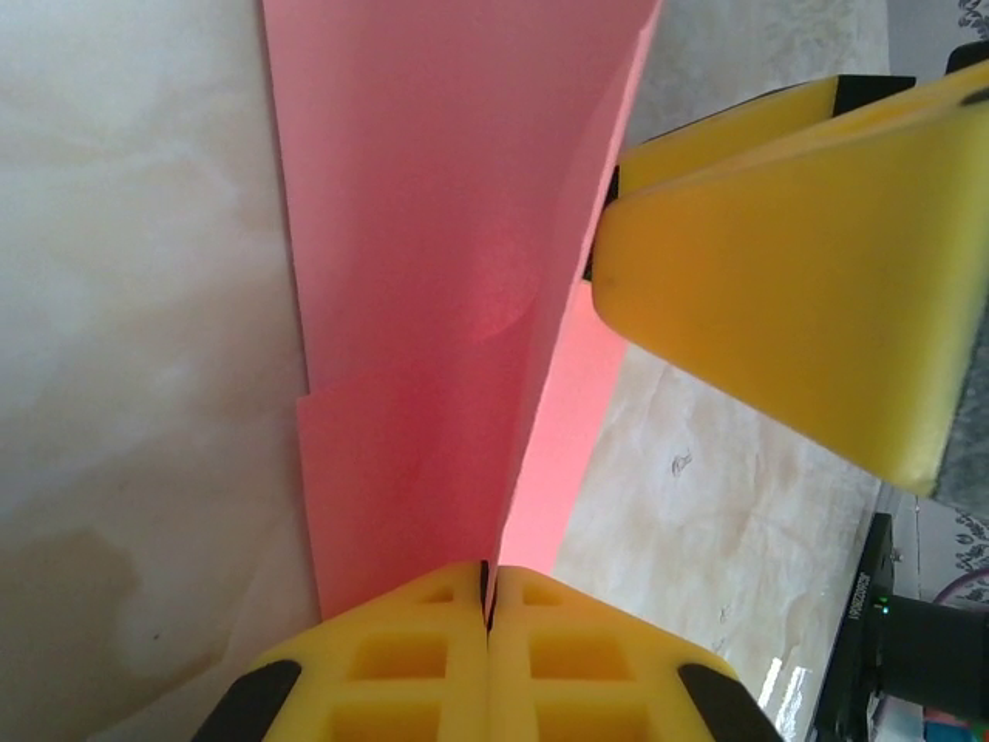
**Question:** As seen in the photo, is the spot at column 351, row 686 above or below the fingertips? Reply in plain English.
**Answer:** The spot at column 351, row 686 appears below the fingertips in the photo.

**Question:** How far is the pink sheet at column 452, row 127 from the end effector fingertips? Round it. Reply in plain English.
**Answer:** The distance from the fingertips to the pink sheet at column 452, row 127 is 3 inches.

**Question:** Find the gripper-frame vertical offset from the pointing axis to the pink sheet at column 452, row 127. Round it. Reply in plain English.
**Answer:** The up/down move of the end effector in its own frame that lines it up with the pink sheet at column 452, row 127 is 3 inches up.

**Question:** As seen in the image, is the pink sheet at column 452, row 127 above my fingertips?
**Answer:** Yes.

